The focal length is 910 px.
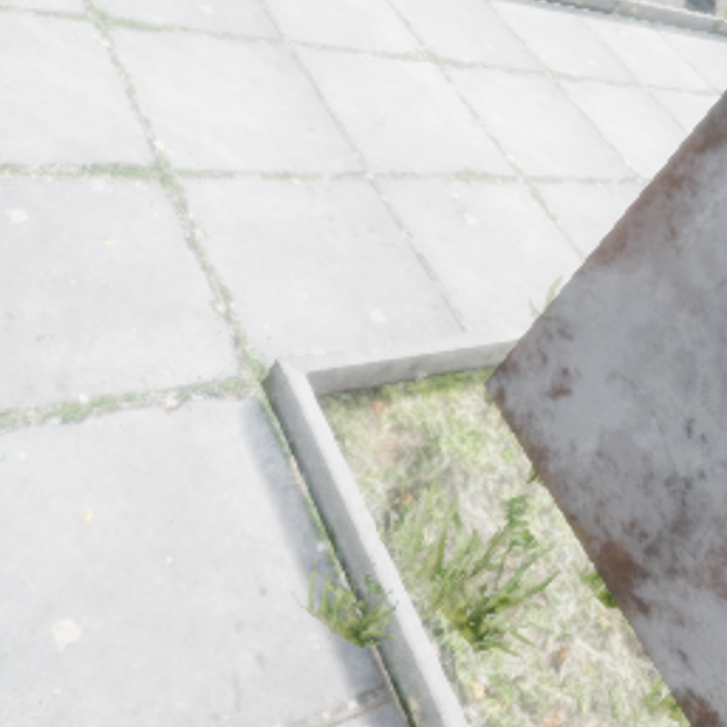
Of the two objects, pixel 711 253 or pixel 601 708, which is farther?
pixel 601 708

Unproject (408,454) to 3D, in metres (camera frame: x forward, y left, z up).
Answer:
(3.13, -0.15, -0.28)

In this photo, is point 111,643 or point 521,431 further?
point 111,643

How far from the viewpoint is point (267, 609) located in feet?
8.47

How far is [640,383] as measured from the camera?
1.37m

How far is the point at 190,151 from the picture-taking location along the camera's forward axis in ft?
11.8

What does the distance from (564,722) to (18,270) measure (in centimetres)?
211

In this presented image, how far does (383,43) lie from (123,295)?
2653mm

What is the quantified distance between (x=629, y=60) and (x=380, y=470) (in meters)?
4.71

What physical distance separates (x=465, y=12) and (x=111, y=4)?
260cm

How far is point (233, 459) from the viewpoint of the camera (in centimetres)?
282

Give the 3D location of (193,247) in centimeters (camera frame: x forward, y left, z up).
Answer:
(329, 62, 44)

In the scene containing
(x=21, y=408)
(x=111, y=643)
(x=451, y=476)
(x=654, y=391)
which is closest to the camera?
(x=654, y=391)

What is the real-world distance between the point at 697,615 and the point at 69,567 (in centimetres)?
162

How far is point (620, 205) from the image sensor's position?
4918mm

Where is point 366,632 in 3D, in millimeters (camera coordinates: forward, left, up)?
(2568, -11, -685)

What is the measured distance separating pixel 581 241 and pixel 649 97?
228 cm

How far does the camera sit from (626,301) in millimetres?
1365

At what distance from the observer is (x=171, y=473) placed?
2.70m

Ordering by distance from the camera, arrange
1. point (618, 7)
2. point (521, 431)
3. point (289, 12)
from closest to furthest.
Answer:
point (521, 431), point (289, 12), point (618, 7)

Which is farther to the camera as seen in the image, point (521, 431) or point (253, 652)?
point (253, 652)

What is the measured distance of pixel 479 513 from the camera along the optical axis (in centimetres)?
311

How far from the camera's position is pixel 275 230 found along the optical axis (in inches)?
139
